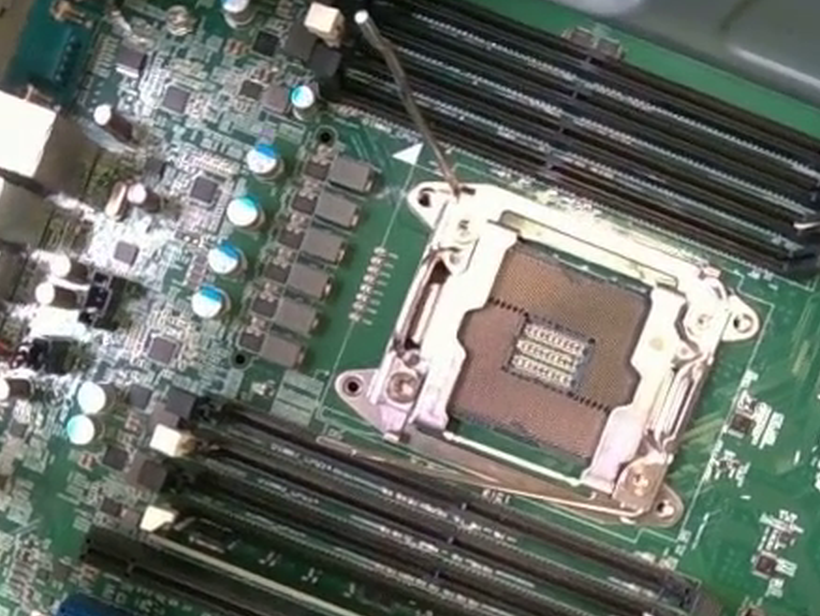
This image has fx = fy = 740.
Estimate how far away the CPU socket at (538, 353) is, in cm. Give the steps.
Physical size ≈ 8.4 cm
Edges: (407, 301), (692, 415)
Size in pixels = √((692 - 407)² + (415 - 301)²) = 307 px
Depth = focal length × physical size / size in pixels = 740 × 8.4 / 307 = 20.2 cm
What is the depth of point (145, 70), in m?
0.207
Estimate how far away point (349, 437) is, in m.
0.209
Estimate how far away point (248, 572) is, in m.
0.186
